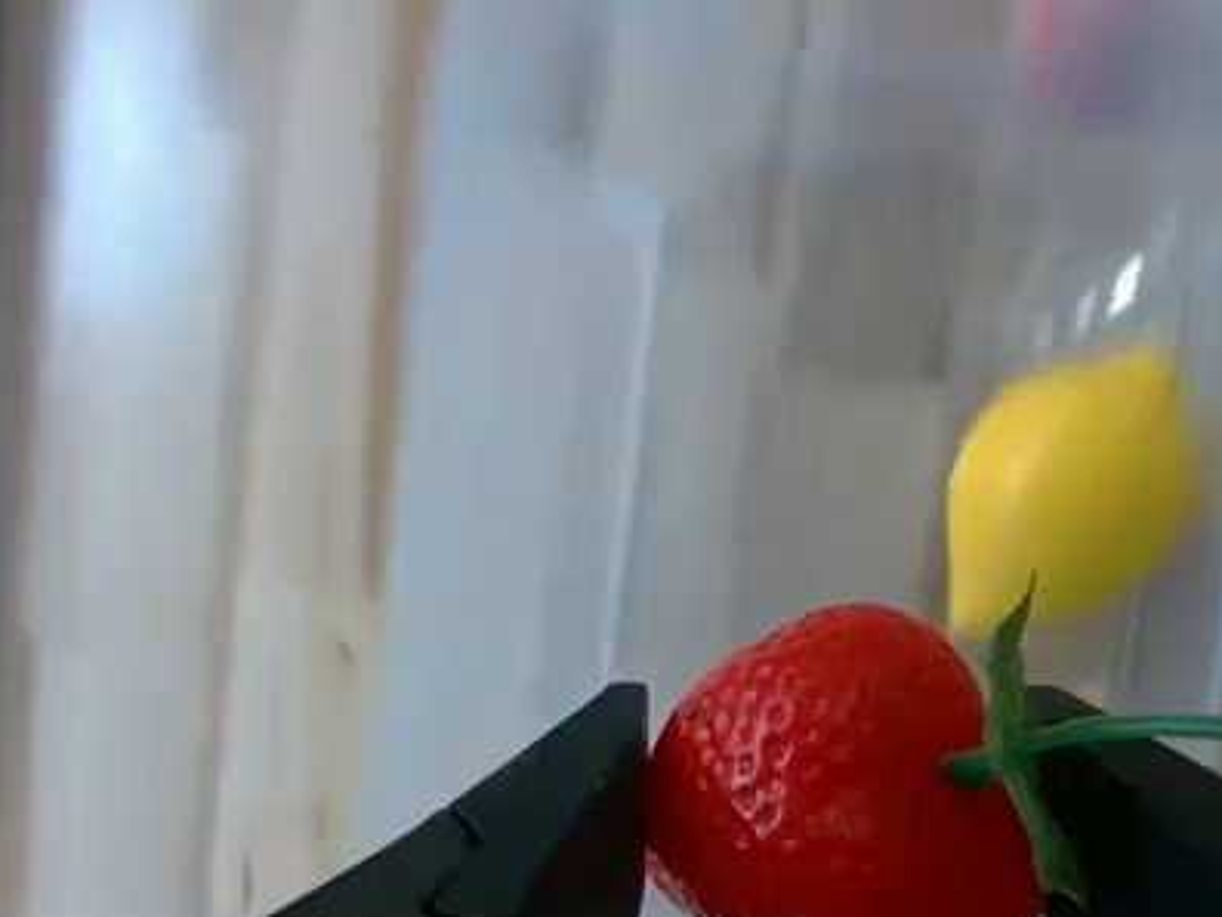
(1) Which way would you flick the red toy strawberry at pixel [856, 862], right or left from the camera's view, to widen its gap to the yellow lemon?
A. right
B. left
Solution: B
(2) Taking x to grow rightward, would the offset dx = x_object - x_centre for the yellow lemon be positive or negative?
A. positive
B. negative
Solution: A
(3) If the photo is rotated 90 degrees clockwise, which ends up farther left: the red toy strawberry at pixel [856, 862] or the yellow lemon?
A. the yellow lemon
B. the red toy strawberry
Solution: B
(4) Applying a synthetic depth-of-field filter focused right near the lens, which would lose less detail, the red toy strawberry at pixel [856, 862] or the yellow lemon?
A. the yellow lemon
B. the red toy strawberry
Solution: B
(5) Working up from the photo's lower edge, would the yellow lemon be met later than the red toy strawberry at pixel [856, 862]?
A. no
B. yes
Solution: B
